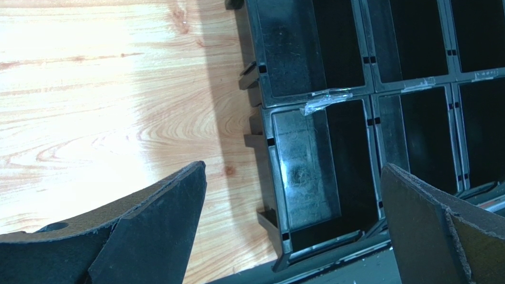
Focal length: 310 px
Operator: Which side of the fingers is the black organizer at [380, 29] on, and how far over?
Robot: 115 mm right, more or less.
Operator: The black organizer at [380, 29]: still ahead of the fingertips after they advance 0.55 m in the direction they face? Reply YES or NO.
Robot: NO
